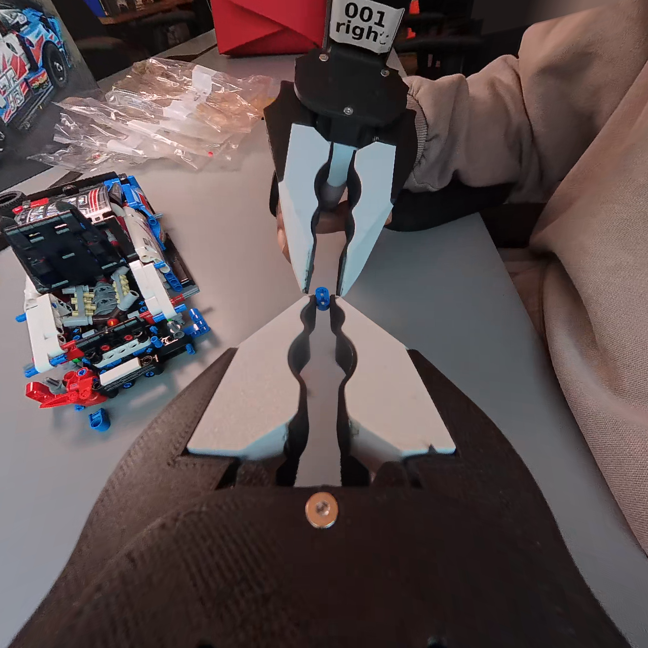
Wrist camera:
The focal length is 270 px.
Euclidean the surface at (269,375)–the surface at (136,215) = 28.0 centimeters
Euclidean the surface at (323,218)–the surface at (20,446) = 26.7 centimeters
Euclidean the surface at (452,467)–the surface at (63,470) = 23.0 centimeters
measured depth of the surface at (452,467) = 6.1 centimeters
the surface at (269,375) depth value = 8.5 centimeters
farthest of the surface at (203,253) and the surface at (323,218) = the surface at (203,253)
